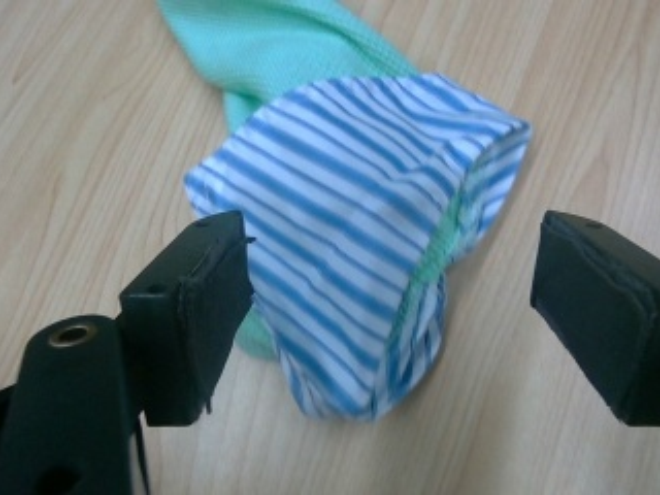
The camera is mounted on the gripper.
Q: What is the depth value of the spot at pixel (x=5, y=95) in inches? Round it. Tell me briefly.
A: The camera is 10 inches from the spot at pixel (x=5, y=95).
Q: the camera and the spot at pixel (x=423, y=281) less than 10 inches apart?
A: yes
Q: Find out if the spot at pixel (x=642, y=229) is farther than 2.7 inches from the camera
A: yes
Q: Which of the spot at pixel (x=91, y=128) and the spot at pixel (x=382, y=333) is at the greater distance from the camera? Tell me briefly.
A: Farther: the spot at pixel (x=91, y=128)
